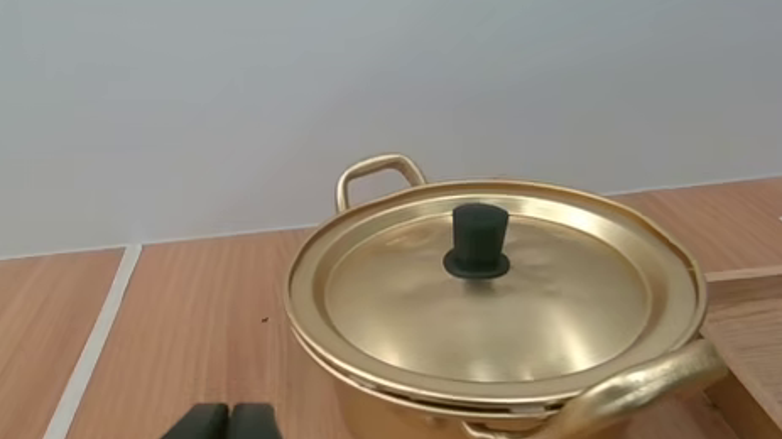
For a close-range photo scan at the same distance, which of the black knob or the pot at column 490, row 321 would take fewer shots to cover completely?
Options: the pot | the black knob
the black knob
If the arm's fingers were set just wide enough for the black knob, would they be too wide for the pot at column 490, row 321?
Options: yes | no
no
